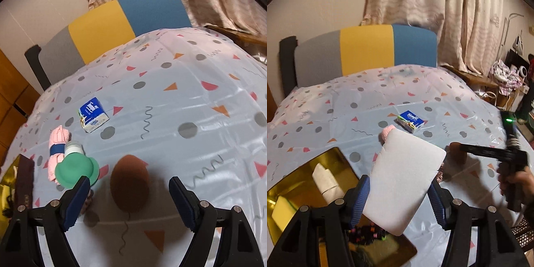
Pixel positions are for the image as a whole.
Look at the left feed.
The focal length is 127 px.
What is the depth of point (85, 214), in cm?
16.1
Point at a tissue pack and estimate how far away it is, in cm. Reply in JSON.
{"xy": [93, 115], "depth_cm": 23.3}
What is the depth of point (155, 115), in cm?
20.9
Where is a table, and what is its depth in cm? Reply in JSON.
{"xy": [201, 115], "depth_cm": 17.4}
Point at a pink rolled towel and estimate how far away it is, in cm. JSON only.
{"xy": [57, 148], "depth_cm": 21.4}
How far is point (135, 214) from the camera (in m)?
0.140
